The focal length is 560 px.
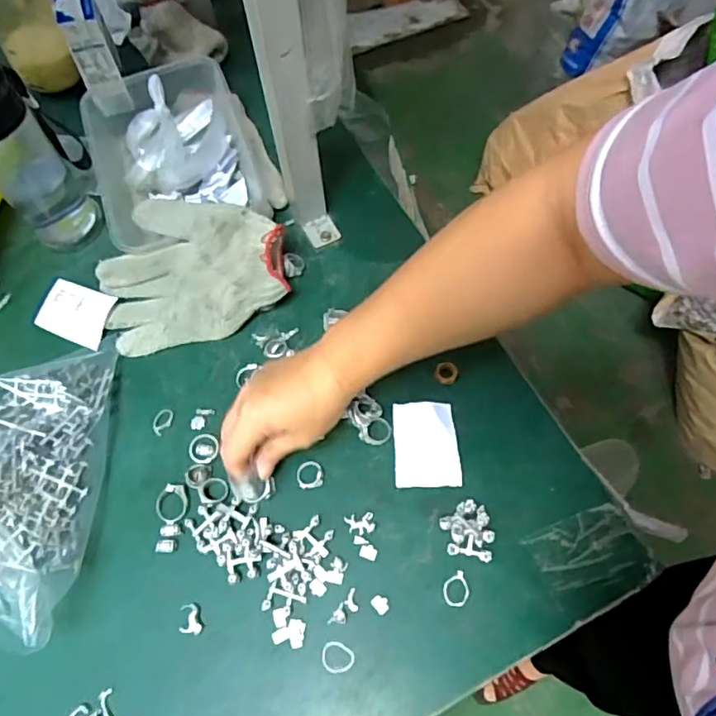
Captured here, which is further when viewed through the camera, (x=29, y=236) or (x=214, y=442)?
(x=29, y=236)

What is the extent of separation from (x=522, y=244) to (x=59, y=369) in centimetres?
41.5

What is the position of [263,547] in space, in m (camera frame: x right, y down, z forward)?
(-0.073, 0.146, 0.425)

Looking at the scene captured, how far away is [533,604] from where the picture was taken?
41.1 cm

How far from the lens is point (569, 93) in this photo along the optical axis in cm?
117.7

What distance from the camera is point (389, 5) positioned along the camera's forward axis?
1.74 meters

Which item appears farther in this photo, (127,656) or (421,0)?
(421,0)

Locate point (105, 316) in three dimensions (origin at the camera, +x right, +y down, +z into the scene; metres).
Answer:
(-0.240, -0.039, 0.530)

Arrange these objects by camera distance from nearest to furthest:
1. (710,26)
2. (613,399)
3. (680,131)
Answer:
(680,131)
(710,26)
(613,399)

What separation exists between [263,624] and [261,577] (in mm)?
33

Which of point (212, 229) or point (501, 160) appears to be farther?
point (501, 160)

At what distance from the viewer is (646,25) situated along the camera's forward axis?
141.9 centimetres

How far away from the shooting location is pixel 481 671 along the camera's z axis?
0.40 m

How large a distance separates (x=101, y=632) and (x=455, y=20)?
5.988 feet

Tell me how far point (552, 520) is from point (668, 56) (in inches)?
37.21

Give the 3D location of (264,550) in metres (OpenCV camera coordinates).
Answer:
(-0.072, 0.148, 0.424)

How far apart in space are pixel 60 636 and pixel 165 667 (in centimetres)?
8.6

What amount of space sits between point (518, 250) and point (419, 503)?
0.23 m

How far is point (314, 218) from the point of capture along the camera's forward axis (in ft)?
1.89

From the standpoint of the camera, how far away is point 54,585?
0.40 metres

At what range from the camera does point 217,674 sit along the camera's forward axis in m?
0.40

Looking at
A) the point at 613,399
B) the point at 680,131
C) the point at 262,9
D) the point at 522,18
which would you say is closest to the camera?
the point at 680,131

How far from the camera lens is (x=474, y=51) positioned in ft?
5.46
